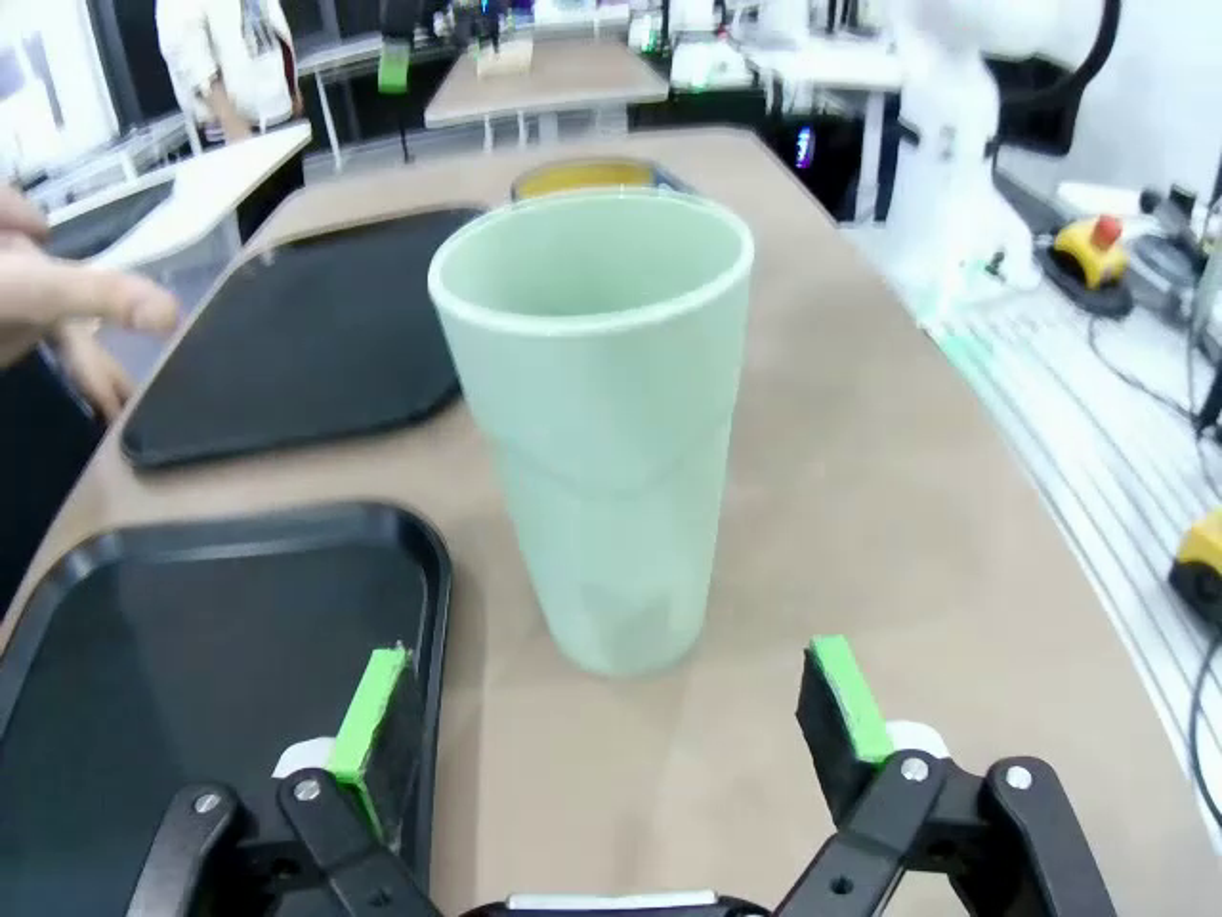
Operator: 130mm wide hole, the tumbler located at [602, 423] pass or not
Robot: Yep
